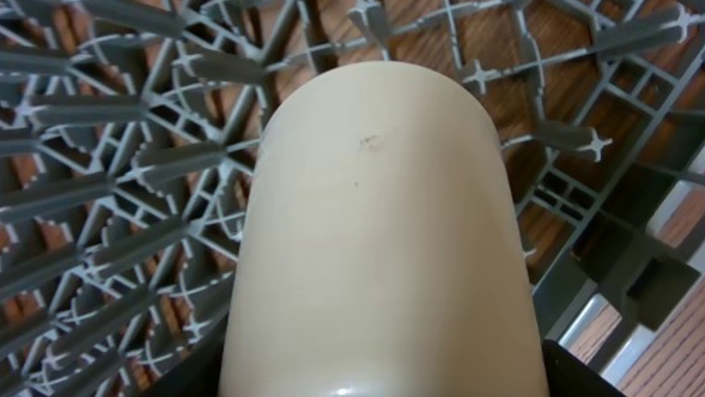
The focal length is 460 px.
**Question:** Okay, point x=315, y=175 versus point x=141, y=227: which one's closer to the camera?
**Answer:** Point x=315, y=175, I think.

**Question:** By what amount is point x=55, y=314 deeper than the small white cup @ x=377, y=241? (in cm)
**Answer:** About 22.7 centimetres.

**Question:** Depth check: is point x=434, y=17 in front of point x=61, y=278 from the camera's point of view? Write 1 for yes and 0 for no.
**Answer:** 1

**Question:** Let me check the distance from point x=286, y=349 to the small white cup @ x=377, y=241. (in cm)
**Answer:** It's about 2.4 centimetres.

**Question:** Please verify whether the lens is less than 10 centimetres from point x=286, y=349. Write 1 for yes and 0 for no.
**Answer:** 1

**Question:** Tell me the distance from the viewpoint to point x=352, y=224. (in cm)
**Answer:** Estimated at 8.6 centimetres.

